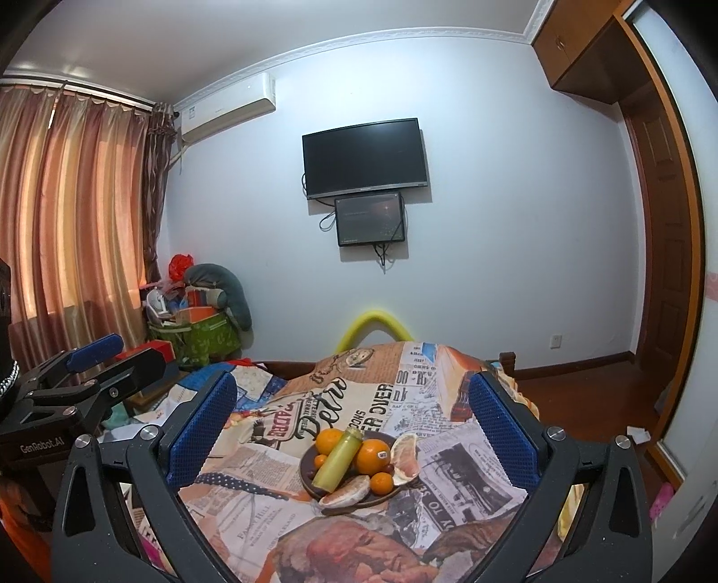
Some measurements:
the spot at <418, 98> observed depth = 1395 millimeters.
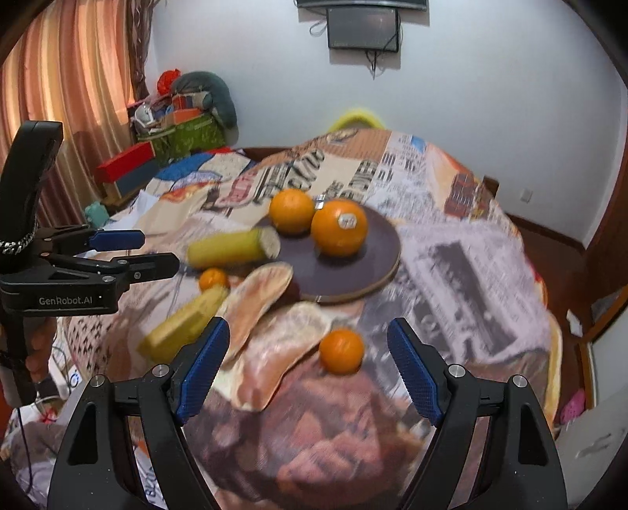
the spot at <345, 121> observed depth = 1300 millimeters.
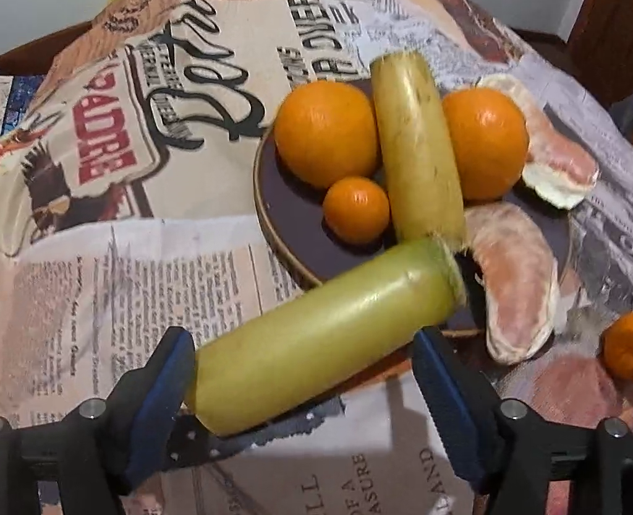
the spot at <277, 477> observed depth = 129 millimeters.
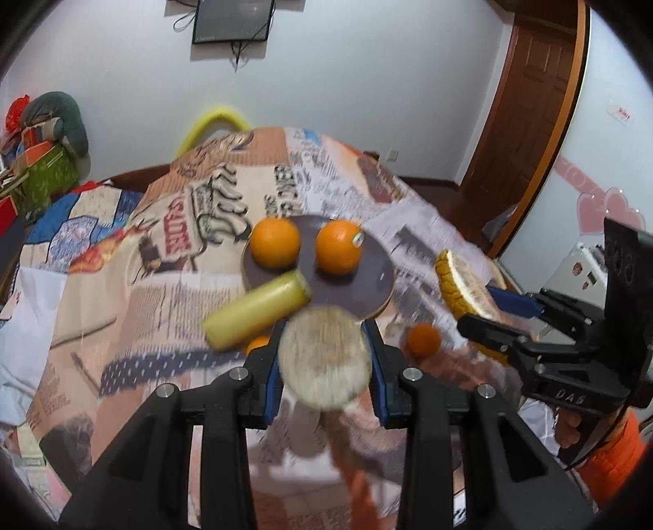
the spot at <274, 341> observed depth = 101 millimeters.
